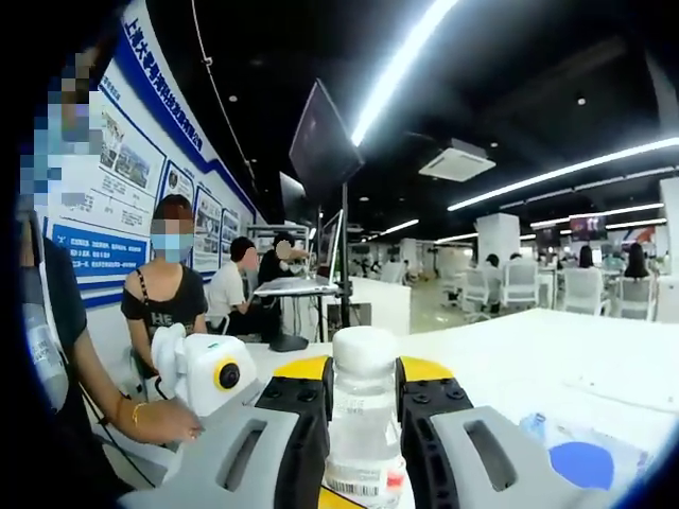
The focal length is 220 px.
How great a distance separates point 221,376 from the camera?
0.130 meters

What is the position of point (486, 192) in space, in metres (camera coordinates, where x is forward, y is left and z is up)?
(4.047, -2.586, 1.372)

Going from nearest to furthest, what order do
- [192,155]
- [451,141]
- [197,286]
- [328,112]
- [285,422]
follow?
[285,422]
[328,112]
[197,286]
[192,155]
[451,141]

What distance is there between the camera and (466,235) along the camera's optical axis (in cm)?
505.6

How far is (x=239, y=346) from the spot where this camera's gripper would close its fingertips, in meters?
0.117

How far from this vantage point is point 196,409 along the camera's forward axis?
0.342 ft

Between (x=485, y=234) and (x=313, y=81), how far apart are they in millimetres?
4678

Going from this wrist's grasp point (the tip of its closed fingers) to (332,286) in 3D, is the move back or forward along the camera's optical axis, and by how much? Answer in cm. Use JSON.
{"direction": "forward", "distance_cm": 57.4}

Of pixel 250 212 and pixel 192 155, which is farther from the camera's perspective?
pixel 250 212

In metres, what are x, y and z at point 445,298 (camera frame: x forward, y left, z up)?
(4.550, -1.773, -0.860)

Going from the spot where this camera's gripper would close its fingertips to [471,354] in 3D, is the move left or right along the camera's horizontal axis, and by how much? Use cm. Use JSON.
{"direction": "right", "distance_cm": 24.8}

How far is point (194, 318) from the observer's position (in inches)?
26.29

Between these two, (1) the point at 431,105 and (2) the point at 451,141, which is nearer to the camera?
(1) the point at 431,105

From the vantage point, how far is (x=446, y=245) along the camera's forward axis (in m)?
5.110

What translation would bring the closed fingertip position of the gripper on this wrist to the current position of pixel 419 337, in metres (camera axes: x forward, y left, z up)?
(0.497, -0.159, -0.180)

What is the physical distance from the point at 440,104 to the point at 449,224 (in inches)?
133.32

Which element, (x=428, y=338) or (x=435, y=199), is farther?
(x=435, y=199)

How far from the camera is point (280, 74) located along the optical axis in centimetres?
160.9

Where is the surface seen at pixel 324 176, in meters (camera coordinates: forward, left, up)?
(0.868, 0.155, 0.333)

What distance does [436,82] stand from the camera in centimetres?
175.6

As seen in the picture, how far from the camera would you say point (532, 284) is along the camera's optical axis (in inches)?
87.52

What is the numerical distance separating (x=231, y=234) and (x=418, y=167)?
3.507 meters

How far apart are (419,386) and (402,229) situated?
527.9 centimetres

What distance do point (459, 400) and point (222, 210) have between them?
3739 mm

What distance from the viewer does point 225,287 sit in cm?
151.7

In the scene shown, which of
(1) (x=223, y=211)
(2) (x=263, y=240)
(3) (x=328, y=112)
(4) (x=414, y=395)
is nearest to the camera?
(4) (x=414, y=395)

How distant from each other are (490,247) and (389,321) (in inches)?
148.86
